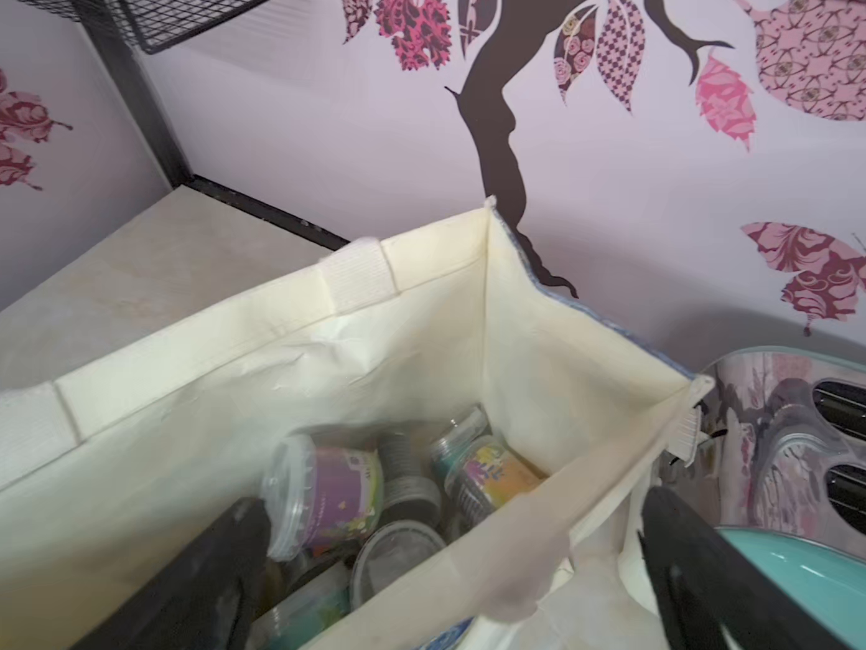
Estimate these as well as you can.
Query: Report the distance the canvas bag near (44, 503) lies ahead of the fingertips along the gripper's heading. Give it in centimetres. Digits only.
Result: 6.9
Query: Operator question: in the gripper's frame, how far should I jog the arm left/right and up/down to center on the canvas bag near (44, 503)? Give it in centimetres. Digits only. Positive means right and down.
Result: [-19.7, 9.0]
